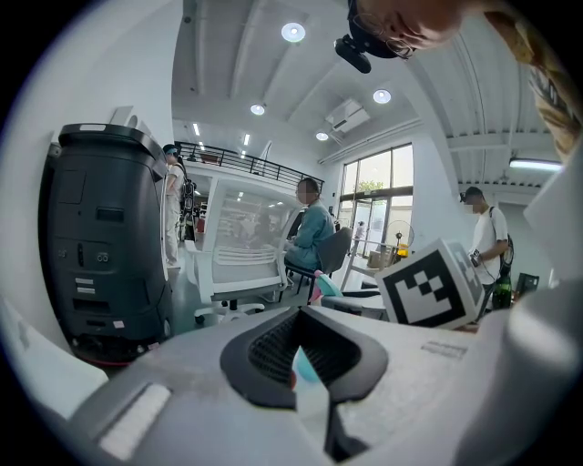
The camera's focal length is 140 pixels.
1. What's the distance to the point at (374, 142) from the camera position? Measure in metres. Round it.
The depth is 3.7 meters.
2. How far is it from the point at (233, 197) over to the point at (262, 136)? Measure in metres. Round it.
Just about 5.6 meters.
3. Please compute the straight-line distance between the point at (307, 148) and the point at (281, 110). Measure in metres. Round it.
I get 1.9 meters.
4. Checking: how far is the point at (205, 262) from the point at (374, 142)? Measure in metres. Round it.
roughly 5.5 meters
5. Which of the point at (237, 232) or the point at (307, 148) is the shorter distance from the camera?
That's the point at (237, 232).
